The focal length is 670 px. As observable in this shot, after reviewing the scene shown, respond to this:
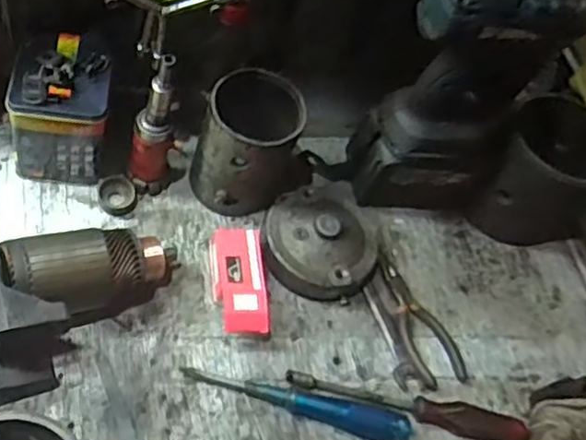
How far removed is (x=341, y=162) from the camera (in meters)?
0.81

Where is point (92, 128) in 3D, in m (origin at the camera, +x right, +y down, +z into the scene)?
(-0.190, -0.086, 0.615)

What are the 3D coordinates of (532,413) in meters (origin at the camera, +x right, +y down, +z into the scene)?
(0.208, 0.175, 0.724)

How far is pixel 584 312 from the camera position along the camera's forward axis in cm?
81.3

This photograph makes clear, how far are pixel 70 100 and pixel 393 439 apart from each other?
419 mm

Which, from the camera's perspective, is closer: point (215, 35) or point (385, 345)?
point (215, 35)

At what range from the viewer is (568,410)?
722 mm

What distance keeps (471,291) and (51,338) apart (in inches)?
17.08

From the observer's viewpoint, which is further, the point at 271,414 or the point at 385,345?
the point at 385,345

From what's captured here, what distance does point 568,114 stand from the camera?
0.79m

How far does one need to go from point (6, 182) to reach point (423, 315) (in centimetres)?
44.5

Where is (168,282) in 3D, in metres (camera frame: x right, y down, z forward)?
(-0.125, 0.062, 0.668)

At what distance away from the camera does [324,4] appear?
68.3cm

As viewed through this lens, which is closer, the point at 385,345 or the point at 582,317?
the point at 385,345

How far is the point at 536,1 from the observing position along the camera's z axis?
546 mm

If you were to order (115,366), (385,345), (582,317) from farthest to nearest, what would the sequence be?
(582,317), (385,345), (115,366)

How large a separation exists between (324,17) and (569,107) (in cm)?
27.2

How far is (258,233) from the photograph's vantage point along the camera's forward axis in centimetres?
68.0

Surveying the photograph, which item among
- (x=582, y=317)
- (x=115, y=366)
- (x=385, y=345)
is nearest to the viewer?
(x=115, y=366)

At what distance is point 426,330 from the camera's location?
0.73m

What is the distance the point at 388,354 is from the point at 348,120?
10.16 inches

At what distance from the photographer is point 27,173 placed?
26.57 inches

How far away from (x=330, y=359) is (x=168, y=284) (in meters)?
0.17
